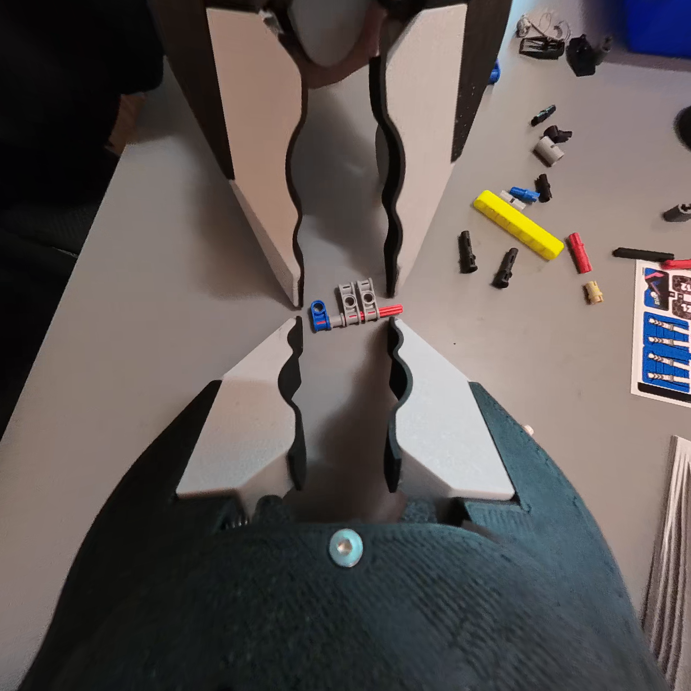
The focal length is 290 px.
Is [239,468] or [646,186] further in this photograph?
[646,186]

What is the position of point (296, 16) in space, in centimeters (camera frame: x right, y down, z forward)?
(-1.6, -10.7, 9.5)

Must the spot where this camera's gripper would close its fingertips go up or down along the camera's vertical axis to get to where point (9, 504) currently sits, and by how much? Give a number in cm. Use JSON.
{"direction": "down", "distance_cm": 8.8}

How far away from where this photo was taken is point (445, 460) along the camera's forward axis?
6.8 centimetres

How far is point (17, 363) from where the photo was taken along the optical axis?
0.152 m

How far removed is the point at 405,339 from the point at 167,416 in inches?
4.79

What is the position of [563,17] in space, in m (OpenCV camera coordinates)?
(0.155, -0.234, 0.206)

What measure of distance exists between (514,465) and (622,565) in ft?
0.438

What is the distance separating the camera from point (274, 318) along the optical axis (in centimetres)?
15.6

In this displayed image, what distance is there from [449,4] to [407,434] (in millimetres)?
122

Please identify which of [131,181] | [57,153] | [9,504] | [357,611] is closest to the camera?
[357,611]

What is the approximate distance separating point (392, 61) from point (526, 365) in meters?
0.143

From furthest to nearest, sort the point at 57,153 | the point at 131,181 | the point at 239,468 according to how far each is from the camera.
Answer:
the point at 57,153 > the point at 131,181 > the point at 239,468

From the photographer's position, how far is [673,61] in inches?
7.85

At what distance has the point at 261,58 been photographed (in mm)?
83

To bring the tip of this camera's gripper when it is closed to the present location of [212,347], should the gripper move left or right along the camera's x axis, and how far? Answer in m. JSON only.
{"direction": "left", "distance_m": 0.070}

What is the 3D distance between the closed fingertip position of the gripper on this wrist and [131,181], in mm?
152

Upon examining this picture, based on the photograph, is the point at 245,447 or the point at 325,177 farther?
the point at 325,177

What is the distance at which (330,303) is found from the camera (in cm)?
15.8

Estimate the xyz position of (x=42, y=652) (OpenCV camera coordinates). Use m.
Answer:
(-0.044, 0.044, 0.042)

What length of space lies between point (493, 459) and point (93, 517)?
172mm

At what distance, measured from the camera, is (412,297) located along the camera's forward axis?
160 millimetres

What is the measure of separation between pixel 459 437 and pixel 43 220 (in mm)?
297

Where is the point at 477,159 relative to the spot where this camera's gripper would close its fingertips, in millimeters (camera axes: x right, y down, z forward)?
(82, -101, 27)

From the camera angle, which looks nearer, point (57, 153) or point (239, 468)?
point (239, 468)

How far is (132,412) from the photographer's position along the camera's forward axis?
0.143 meters

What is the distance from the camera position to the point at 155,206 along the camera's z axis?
168mm
